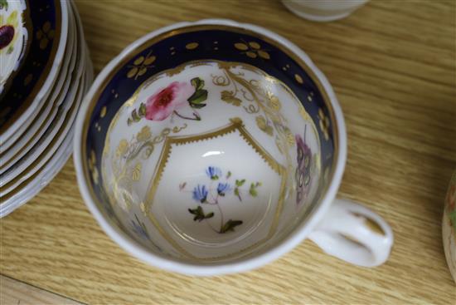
[request] Quick one: depth of the teacup handle (meters)? Just the number.
[reply] 0.219
[request] Who's farther from the camera here, the teacup rim or the surface at column 40, row 253?
[reply] surface at column 40, row 253
[request] From the camera, how far is the surface at column 322, row 262 (meters)? Just the number.
[reply] 0.260
[request] Find the depth of the surface at column 304, row 62. I need it in meters. Just the number.
[reply] 0.232
[request] Where along the depth axis is the surface at column 22, row 112, counting from the camera (meters)? Just the number.
[reply] 0.230
[request] If I drew a straight line from the teacup rim at column 220, row 266 to the teacup handle at column 354, row 234, how long would it be (meters)? Just the number.
[reply] 0.043
